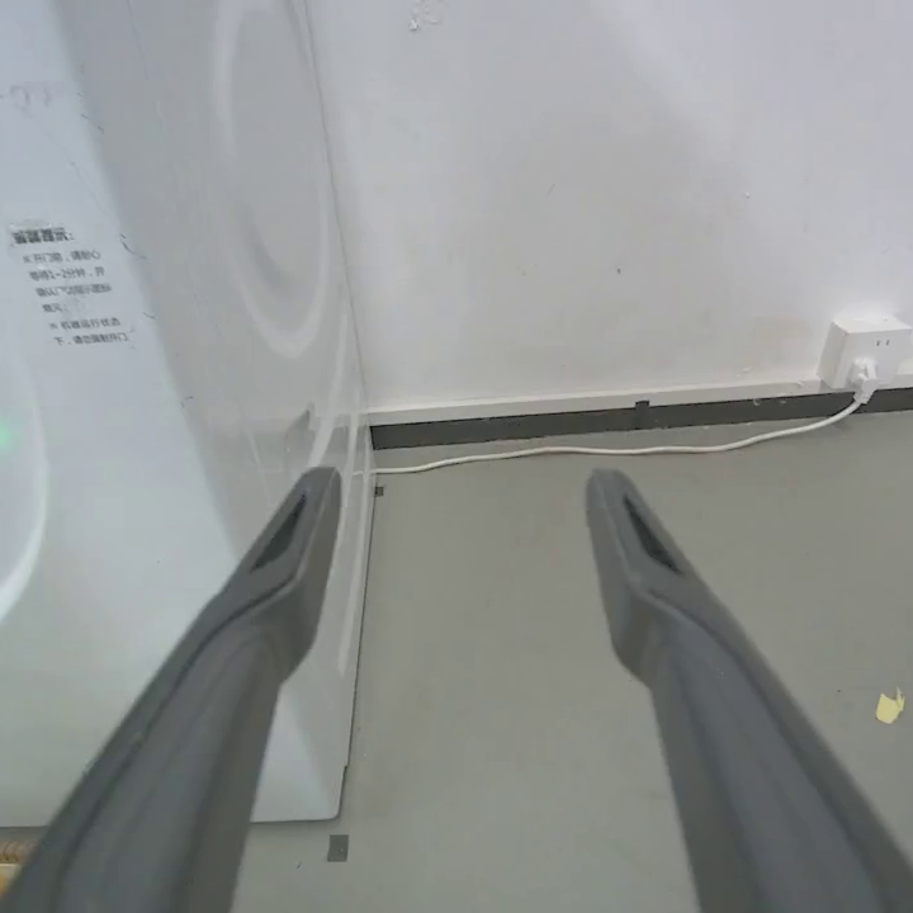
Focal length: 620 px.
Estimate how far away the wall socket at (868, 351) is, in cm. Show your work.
Physical size ≈ 11.4 cm
Opposite edges: (823, 351), (907, 351)
Size in pixels = 907 − 823 = 84 px
Distance = focal length × physical size / size in pixels = 620 × 11.4 / 84 = 84.1 cm
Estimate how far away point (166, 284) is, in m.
0.248
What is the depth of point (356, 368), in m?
0.794
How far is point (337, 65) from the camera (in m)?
0.660
